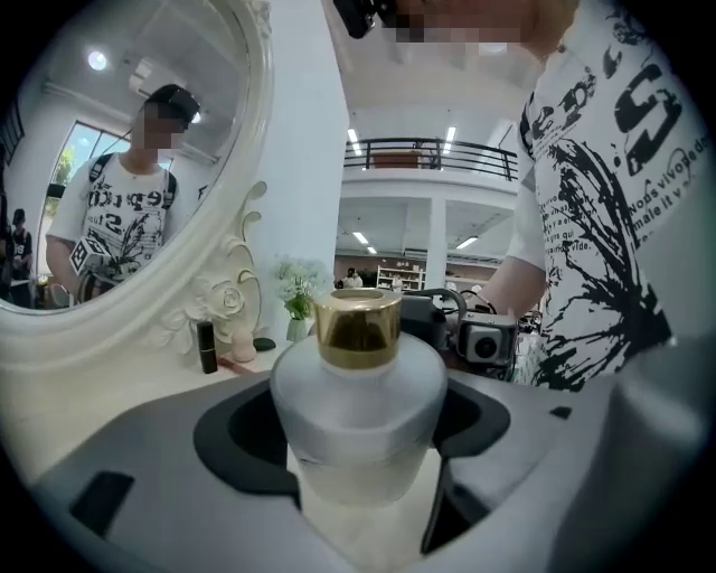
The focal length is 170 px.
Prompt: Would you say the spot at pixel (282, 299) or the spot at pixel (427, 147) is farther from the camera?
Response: the spot at pixel (427, 147)

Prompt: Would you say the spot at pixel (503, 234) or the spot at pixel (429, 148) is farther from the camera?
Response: the spot at pixel (503, 234)

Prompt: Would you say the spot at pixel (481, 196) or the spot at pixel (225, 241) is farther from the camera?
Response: the spot at pixel (481, 196)

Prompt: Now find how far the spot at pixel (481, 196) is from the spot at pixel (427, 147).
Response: 1.46 m

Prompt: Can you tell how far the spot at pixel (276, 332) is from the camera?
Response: 0.39 m

